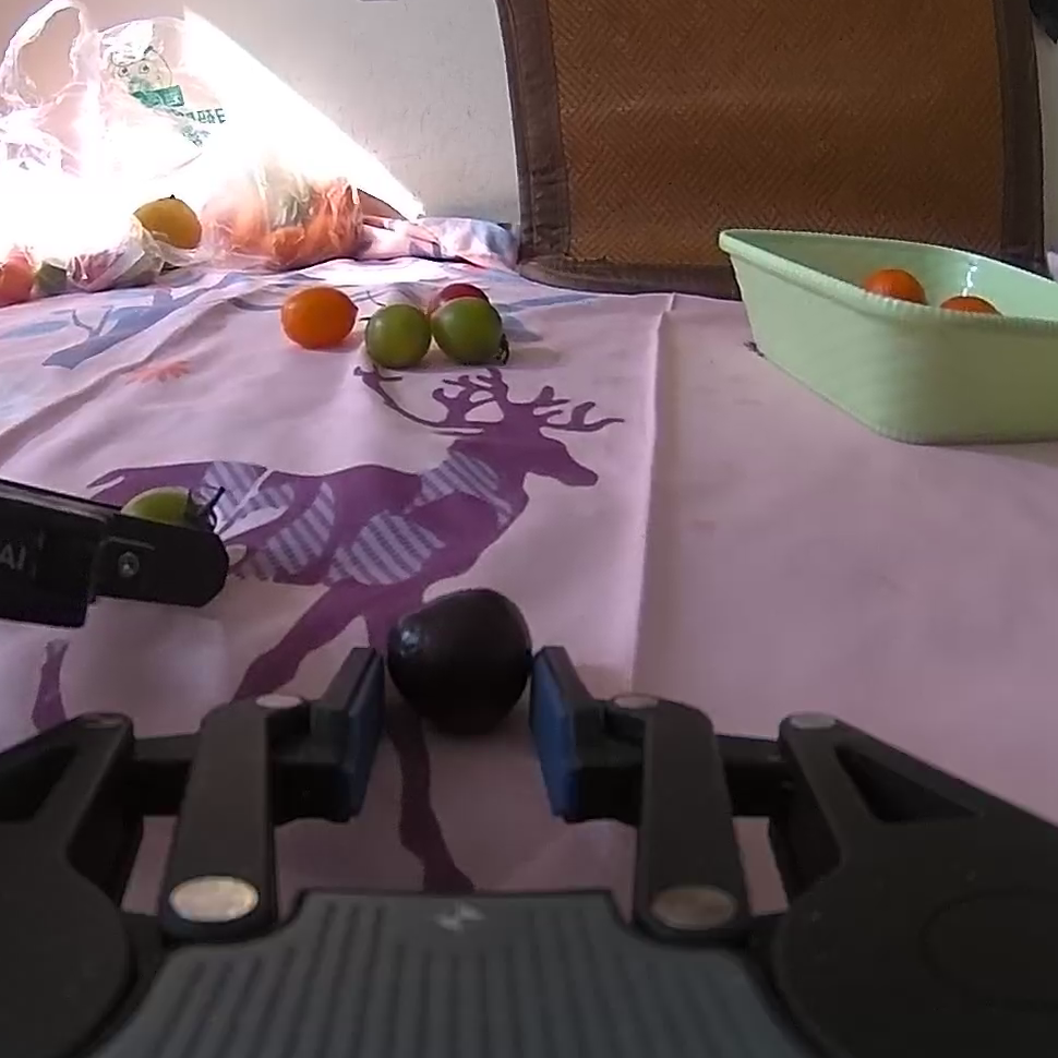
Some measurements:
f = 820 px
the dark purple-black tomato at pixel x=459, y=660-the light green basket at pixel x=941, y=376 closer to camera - the dark purple-black tomato
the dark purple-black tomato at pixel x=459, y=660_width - 2.5 cm
